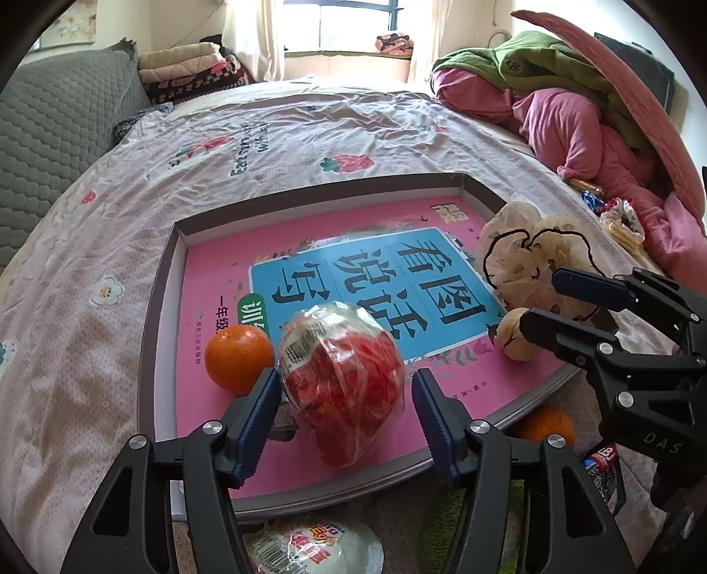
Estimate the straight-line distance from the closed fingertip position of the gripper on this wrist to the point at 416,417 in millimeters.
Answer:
44

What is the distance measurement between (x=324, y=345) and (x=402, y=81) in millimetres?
3191

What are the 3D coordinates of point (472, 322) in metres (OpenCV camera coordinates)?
(0.082, 0.013, 0.169)

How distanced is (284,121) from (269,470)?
1.851 ft

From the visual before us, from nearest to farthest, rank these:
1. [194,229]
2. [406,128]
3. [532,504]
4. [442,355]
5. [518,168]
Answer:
[532,504]
[442,355]
[194,229]
[518,168]
[406,128]

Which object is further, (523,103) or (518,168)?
(523,103)

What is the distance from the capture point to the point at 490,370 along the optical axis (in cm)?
14.7

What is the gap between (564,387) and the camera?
0.452ft

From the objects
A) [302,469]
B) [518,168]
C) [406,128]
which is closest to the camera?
[302,469]

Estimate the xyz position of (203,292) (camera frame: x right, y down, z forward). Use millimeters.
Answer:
(-111, -8, 186)

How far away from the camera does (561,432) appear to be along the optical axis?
9.5cm

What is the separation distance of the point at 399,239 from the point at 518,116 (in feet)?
2.306

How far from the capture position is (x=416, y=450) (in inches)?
4.77

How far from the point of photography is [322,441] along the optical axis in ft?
0.321

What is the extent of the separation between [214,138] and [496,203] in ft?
1.581

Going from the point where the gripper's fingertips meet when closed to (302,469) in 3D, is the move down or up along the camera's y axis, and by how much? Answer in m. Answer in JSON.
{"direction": "down", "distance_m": 0.046}

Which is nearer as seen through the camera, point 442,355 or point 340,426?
point 340,426

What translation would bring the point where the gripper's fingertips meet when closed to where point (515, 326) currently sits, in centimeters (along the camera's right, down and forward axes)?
(9.5, -2.1, 0.6)

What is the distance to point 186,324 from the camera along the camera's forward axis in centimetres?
16.7

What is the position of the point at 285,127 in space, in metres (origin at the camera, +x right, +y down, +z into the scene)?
(-0.118, -0.323, 0.419)

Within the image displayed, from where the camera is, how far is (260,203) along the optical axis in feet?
0.731

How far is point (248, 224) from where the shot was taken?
0.750 feet

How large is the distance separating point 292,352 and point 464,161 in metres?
0.403

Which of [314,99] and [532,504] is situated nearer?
[532,504]

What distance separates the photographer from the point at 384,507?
104 millimetres

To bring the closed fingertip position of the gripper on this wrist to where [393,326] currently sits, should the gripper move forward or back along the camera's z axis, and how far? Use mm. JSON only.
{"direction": "forward", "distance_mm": 37}

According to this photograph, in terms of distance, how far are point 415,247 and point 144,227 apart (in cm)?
28.0
